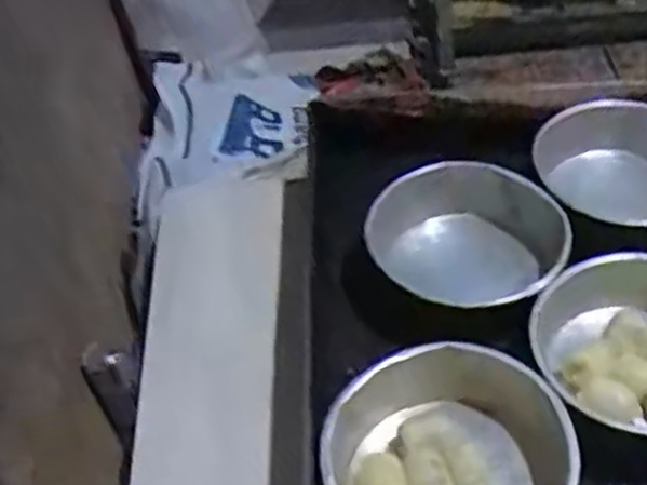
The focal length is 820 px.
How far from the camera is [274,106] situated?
1.959 metres

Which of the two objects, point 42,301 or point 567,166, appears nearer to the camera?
point 567,166

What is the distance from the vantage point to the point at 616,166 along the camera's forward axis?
740 mm

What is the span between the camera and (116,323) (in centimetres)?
150.1

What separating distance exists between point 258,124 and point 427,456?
4.861 ft

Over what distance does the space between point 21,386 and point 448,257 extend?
948mm

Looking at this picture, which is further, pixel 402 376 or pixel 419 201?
pixel 419 201

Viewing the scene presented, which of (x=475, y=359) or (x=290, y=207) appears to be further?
(x=290, y=207)

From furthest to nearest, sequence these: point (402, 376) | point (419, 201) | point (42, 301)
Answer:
point (42, 301) > point (419, 201) > point (402, 376)

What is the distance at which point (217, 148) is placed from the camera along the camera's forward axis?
186.7cm

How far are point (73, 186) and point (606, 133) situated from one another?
3.642 ft

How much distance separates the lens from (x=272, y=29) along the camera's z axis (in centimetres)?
262.0

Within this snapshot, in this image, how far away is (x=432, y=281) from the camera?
70.3 centimetres

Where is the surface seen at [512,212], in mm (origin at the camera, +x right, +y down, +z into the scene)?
(163, -27, 698)

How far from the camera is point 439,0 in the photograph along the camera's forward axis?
8.942 ft

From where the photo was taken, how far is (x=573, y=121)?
72.9 cm

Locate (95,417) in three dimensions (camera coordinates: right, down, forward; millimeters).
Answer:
(-391, 309, 1513)

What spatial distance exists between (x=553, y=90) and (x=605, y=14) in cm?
205.3

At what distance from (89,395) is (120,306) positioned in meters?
0.170

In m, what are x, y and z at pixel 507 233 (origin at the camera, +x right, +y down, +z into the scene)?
(0.159, -0.008, 0.705)

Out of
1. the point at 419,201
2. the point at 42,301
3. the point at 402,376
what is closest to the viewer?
the point at 402,376

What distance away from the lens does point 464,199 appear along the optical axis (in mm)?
698

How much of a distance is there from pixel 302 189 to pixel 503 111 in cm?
19.8
